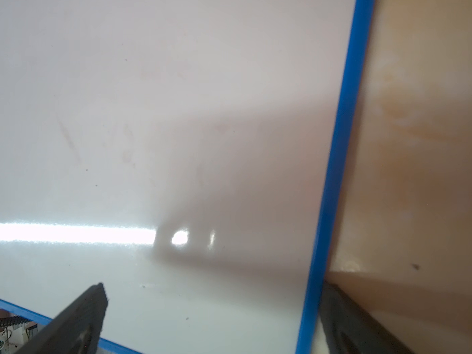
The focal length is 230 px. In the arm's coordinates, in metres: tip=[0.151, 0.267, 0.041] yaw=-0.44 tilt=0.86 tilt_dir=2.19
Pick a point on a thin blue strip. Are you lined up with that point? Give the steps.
Thin blue strip: at (306, 329)
Spot straight below the gripper: (244, 280)
Gap right in the picture ≈ 0.027 m
Gap up in the picture ≈ -0.015 m
Picture right, in the arm's axes = (cos(yaw), sin(yaw)) = (cos(-0.44), sin(-0.44)) = (0.905, -0.426)
Picture up, in the arm's axes = (-sin(yaw), cos(yaw)) = (0.426, 0.905)
Move = gap right × picture right + gap up × picture up = 0.027 × (0.905, -0.426) + (-0.015) × (0.426, 0.905) = (0.018, -0.025) m
New position = tip + move = (0.151, 0.267) + (0.018, -0.025) = (0.169, 0.242) m
Length of the move = √(0.018² + (-0.025)²) = 0.031 m
Lined up (within 0.02 m)? 0.031 ≥ 0.02, so no
